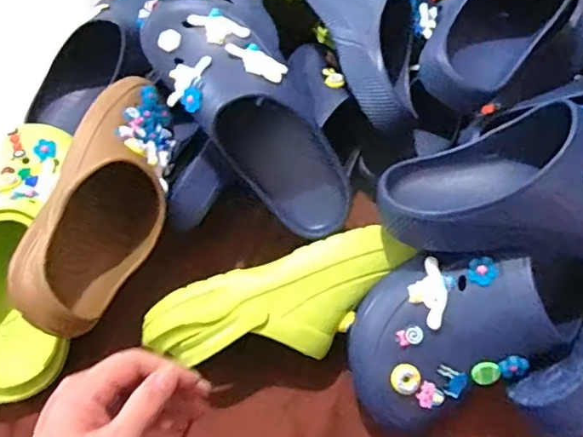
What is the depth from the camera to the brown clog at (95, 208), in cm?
54.1
